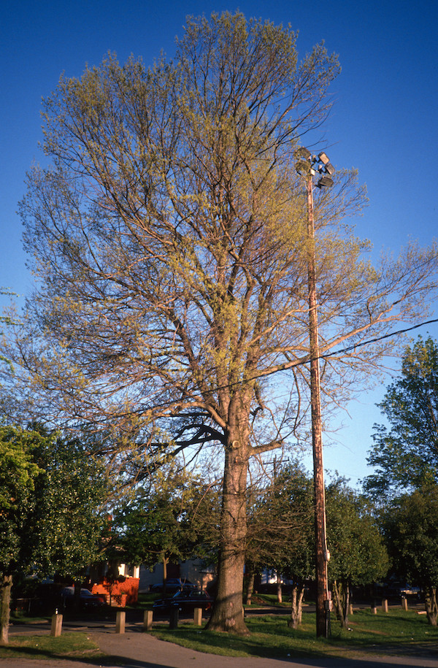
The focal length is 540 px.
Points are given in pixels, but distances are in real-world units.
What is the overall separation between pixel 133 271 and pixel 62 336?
2.49 metres

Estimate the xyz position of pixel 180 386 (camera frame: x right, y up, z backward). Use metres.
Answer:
(-0.93, -1.27, -13.12)

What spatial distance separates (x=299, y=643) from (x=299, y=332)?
8.73 metres

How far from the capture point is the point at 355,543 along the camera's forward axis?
23062 millimetres

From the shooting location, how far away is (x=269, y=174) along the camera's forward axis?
15.1 meters

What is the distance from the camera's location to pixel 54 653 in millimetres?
12516

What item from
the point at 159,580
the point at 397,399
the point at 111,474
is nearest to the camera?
the point at 111,474

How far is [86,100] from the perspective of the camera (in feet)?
46.6

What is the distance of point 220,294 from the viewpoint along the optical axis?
14031 millimetres

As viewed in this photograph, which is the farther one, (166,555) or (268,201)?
(166,555)

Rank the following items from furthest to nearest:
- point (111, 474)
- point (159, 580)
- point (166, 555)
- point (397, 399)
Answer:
1. point (159, 580)
2. point (397, 399)
3. point (166, 555)
4. point (111, 474)

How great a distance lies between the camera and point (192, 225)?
15.0 metres

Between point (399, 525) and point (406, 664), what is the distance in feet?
47.3

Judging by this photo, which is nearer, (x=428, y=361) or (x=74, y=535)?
(x=74, y=535)

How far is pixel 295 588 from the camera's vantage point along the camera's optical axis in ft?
68.6

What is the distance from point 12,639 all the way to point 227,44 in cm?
1712

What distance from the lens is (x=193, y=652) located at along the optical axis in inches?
516

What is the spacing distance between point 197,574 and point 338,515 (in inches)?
1205

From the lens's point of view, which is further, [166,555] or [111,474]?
[166,555]

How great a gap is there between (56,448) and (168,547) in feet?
46.8

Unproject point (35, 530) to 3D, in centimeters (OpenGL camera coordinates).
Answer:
(-448, -480, -1327)

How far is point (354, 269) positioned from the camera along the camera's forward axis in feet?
53.7

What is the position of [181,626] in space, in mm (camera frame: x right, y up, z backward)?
(-1284, -10000, -18562)
